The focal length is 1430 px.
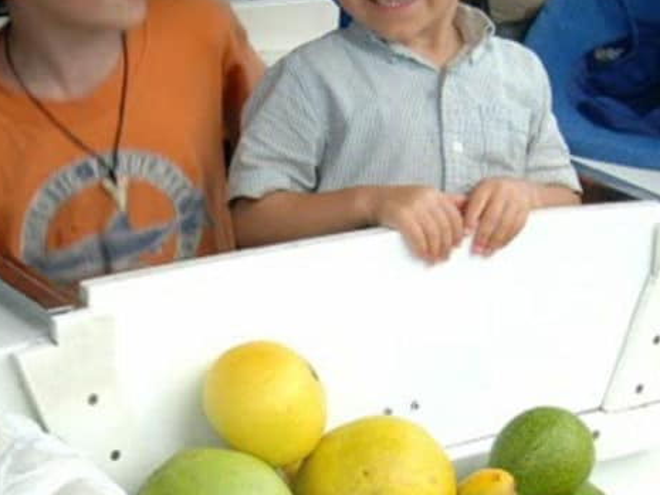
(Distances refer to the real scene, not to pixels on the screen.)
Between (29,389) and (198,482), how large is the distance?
0.48 ft

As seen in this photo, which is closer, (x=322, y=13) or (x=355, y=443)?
(x=355, y=443)

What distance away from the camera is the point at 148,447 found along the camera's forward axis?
3.80 feet

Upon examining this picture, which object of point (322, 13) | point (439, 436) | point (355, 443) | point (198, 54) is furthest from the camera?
point (322, 13)

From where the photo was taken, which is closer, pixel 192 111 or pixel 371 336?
pixel 371 336

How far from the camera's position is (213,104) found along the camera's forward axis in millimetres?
1558

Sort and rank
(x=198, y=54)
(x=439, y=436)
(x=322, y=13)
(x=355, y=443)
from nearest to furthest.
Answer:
(x=355, y=443), (x=439, y=436), (x=198, y=54), (x=322, y=13)

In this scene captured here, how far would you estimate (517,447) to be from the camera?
1.20 metres

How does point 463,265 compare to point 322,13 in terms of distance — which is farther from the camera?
point 322,13

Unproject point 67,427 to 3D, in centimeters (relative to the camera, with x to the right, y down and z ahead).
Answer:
(-20, 14, 110)

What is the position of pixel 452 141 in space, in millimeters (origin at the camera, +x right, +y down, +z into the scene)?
(119, -104, 1413)

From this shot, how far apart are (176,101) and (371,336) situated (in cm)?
40

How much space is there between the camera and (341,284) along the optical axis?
122 centimetres

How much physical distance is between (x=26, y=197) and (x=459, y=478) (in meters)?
0.51

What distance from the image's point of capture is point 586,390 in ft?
4.64

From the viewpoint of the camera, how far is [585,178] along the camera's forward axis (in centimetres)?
152

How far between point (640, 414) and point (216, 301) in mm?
526

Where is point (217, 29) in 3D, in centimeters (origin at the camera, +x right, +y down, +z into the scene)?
(-12, -24, 159)

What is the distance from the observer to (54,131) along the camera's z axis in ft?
4.73

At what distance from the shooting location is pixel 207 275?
1140 millimetres

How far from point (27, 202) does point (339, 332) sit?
39cm

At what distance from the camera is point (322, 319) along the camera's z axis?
3.99 ft

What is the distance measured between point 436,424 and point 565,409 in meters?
0.14
